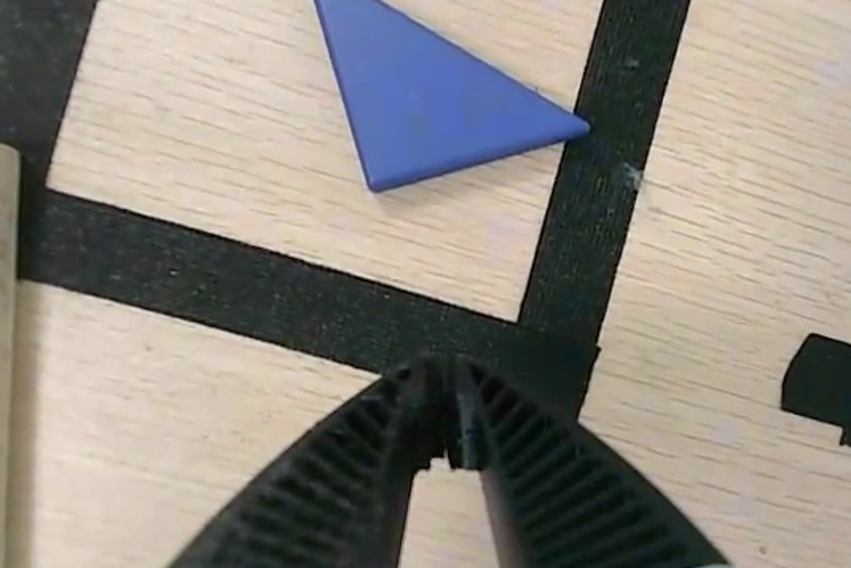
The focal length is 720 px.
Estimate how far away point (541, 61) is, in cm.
15.7
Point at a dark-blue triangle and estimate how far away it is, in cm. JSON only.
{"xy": [423, 91], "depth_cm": 14.6}
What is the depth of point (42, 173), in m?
0.147
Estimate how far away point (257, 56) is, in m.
0.151
